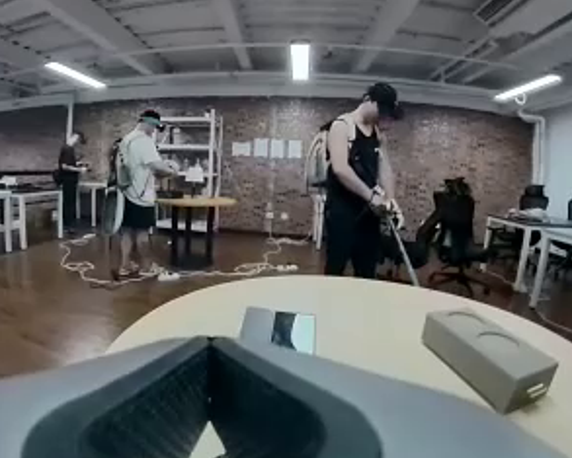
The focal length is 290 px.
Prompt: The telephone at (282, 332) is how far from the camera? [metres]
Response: 0.47 m

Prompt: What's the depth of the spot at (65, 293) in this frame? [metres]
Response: 1.96 m

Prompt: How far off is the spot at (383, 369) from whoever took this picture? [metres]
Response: 0.53 m

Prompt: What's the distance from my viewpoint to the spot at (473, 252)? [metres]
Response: 2.71 m

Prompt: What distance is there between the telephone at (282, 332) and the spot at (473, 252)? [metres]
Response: 2.87 m

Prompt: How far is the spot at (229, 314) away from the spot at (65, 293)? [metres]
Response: 2.12 m

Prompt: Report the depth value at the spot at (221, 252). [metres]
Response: 3.67 m

